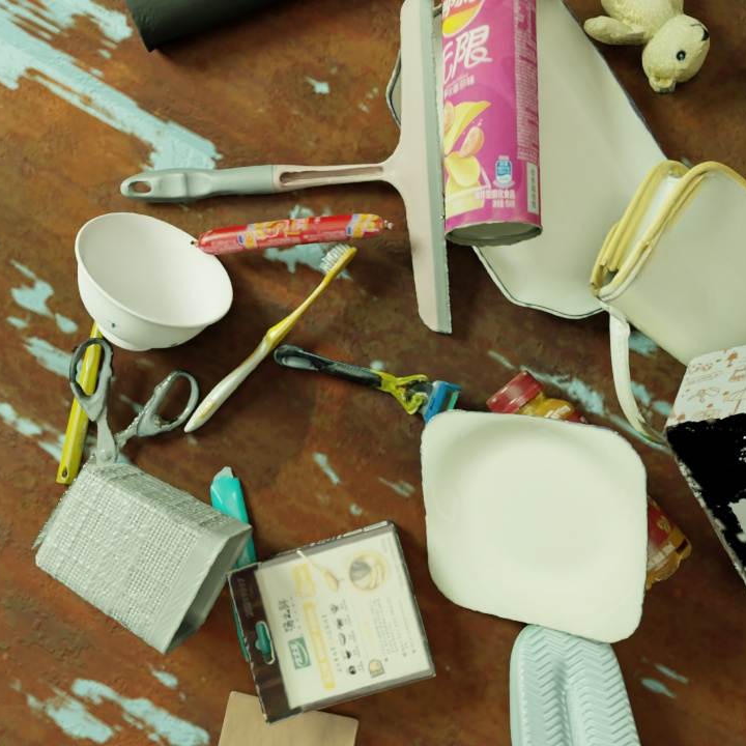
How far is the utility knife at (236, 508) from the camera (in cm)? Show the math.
Edge pixels: (211, 481), (245, 652)
Physical size across the line of sight ≈ 13.1 cm
Size in the image = √((245 − 211)² + (652 − 481)²) = 174 px
Focal length ≈ 950 px
Depth = focal length × physical size / size in the image = 950 × 13.1 / 174 = 71.5 cm
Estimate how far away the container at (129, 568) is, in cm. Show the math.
Edge pixels: (54, 509), (217, 598)
Physical size across the line of sight ≈ 13.2 cm
Size in the image = √((217 − 54)² + (598 − 509)²) = 186 px
Depth = focal length × physical size / size in the image = 950 × 13.2 / 186 = 67.4 cm
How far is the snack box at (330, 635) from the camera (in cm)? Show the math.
Edge pixels: (242, 647), (415, 596)
Physical size across the line of sight ≈ 13.1 cm
Size in the image = √((415 − 242)² + (647 − 596)²) = 180 px
Depth = focal length × physical size / size in the image = 950 × 13.1 / 180 = 69.1 cm
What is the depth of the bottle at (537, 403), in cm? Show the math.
Edge pixels: (509, 380), (674, 572)
Physical size across the line of sight ≈ 18.5 cm
Size in the image = √((674 − 509)² + (572 − 380)²) = 253 px
Depth = focal length × physical size / size in the image = 950 × 18.5 / 253 = 69.5 cm
